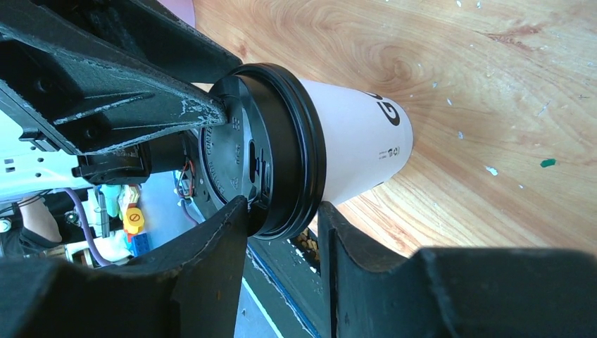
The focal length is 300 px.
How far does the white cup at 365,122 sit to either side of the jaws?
Right by 0.04 m
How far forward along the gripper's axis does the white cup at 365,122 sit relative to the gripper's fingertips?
0.04 m
